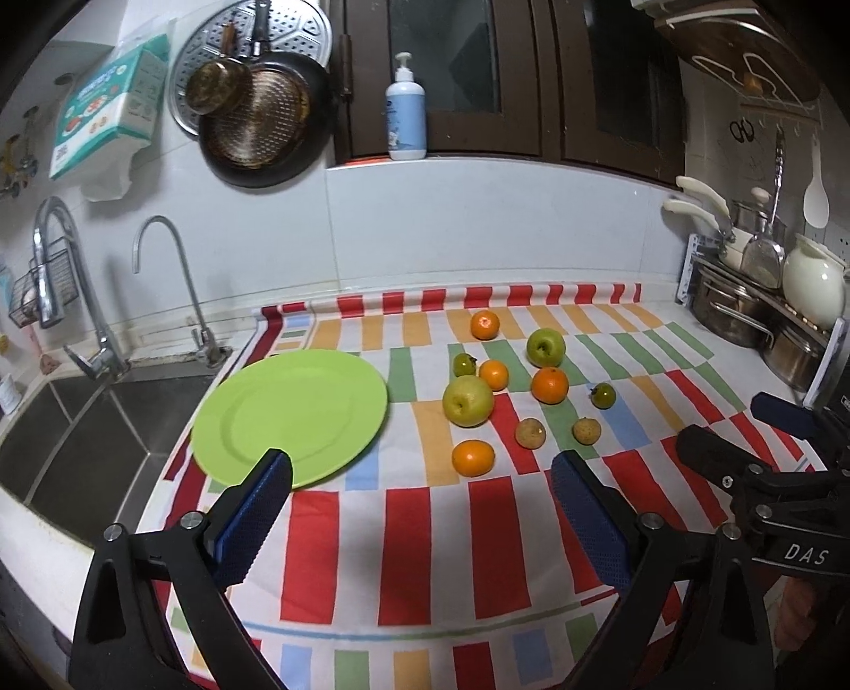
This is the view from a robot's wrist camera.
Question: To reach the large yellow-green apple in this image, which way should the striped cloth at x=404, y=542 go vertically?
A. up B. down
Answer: A

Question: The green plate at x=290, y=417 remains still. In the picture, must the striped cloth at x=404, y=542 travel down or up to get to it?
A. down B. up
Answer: B

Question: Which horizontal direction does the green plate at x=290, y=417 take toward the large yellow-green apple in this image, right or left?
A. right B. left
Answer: A

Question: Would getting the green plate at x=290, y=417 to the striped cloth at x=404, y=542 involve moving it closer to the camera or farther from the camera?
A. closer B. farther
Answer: A

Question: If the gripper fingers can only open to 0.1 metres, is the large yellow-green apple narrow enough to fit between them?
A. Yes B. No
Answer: A

